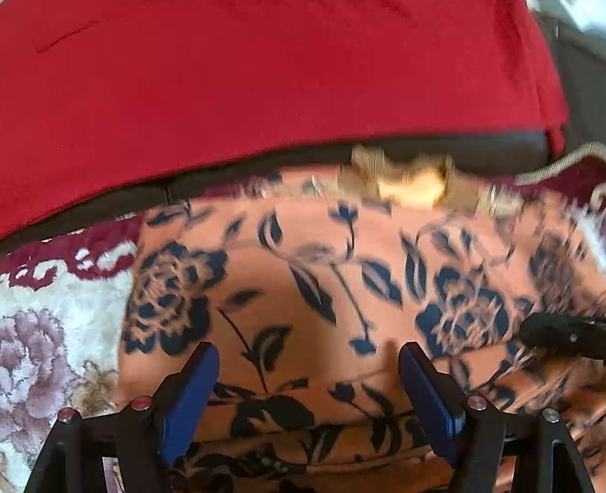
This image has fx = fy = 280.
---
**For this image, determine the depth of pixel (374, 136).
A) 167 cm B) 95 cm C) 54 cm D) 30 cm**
D

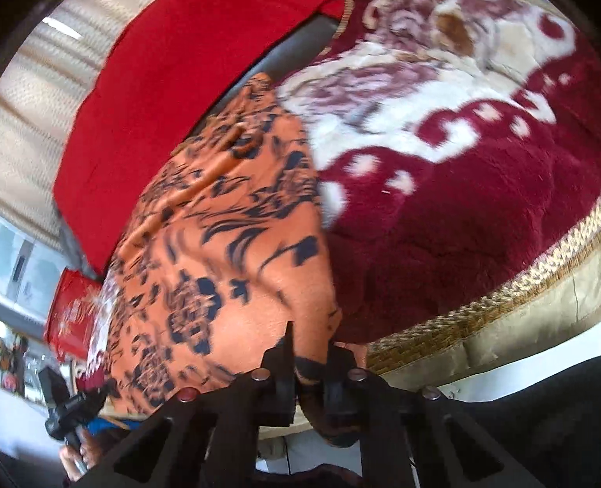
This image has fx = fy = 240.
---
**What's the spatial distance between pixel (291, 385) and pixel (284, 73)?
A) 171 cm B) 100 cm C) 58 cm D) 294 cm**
C

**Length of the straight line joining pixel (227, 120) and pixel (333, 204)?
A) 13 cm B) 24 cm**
B

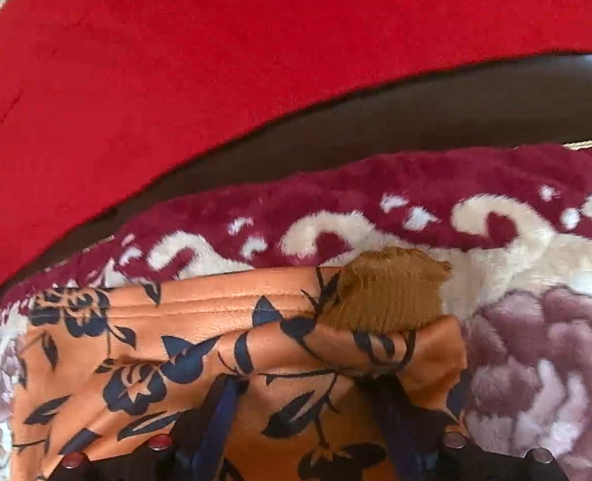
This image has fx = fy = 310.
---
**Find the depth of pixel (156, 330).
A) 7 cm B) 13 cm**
B

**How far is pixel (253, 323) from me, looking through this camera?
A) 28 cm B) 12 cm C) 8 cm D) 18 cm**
B

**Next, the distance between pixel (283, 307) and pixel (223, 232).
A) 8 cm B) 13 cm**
B

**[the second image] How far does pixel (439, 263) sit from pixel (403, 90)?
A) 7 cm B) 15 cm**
B

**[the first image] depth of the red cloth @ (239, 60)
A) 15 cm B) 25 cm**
B

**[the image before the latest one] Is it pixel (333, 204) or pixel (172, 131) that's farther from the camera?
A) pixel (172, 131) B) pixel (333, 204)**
A

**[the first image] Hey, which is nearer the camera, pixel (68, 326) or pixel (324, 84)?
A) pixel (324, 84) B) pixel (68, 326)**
B

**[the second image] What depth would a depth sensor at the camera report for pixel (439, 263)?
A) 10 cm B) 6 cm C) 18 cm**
A

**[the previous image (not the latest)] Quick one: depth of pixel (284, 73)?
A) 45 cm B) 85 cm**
A

